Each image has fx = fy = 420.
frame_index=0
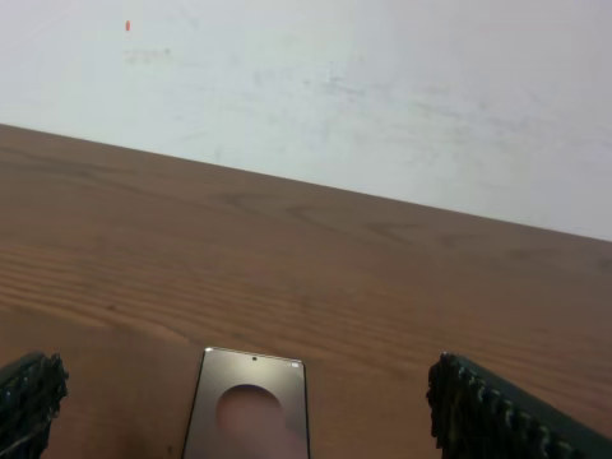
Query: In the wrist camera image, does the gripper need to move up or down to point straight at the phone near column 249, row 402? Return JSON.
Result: {"result": "down"}
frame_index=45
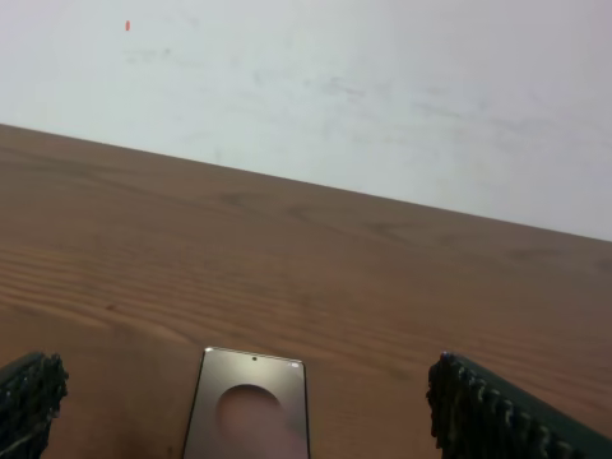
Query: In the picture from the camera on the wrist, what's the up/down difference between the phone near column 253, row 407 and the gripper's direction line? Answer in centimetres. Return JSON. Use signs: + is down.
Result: {"down_cm": 15.6}
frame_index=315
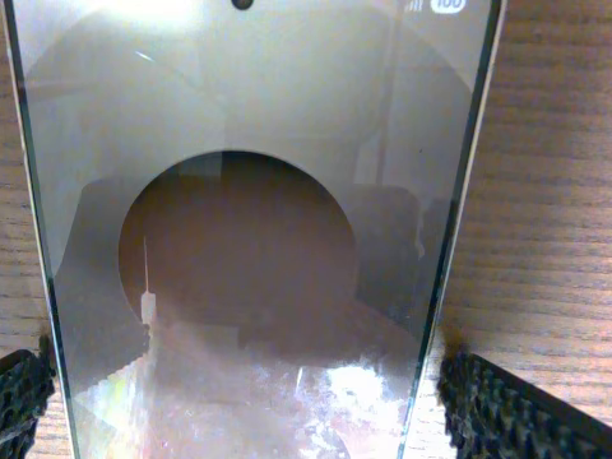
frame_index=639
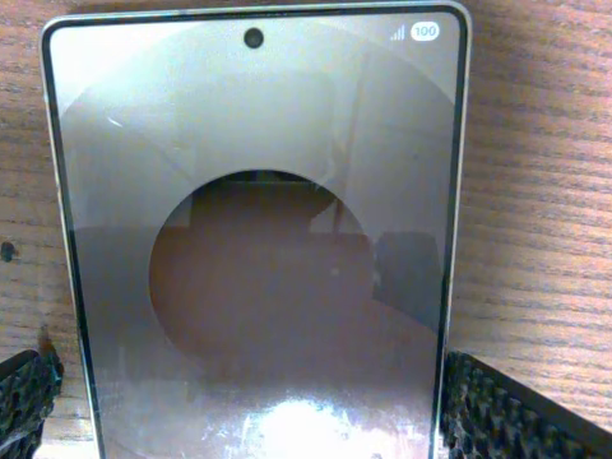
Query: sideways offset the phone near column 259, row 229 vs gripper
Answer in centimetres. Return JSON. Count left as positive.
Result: {"left_cm": -0.3}
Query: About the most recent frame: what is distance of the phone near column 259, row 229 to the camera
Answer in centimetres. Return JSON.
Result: {"result_cm": 8.6}
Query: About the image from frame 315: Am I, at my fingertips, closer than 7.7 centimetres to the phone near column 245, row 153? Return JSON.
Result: {"result": true}
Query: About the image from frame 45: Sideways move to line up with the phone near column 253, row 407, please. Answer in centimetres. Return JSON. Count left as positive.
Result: {"left_cm": -0.4}
